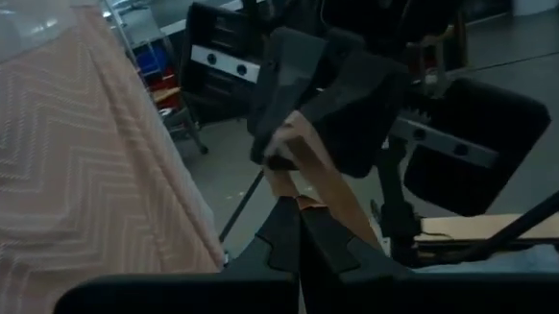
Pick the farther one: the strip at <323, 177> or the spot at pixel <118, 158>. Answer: The spot at pixel <118, 158> is the more distant one.
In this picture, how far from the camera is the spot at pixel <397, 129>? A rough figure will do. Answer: The camera is 16 centimeters from the spot at pixel <397, 129>.
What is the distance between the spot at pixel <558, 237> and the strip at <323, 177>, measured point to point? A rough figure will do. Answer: Roughly 82 centimeters in a straight line.
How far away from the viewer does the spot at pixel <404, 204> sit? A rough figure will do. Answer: The depth is 66 centimeters.
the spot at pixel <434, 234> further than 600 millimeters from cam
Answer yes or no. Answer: yes
